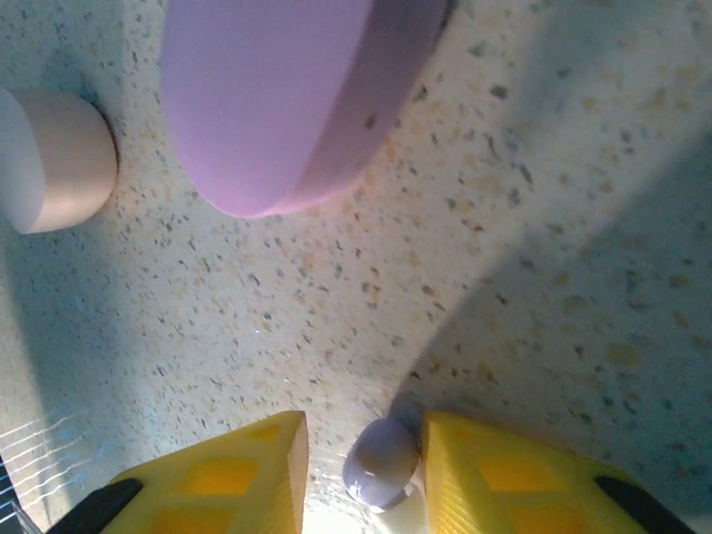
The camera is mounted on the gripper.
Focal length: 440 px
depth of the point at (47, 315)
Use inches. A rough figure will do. about 10 in
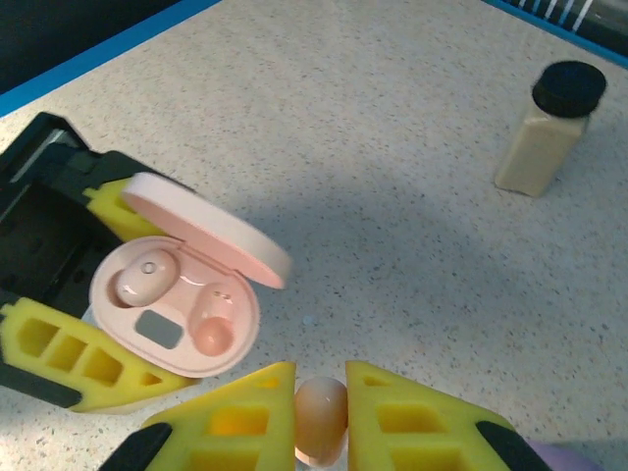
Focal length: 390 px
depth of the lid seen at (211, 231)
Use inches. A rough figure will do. about 4 in
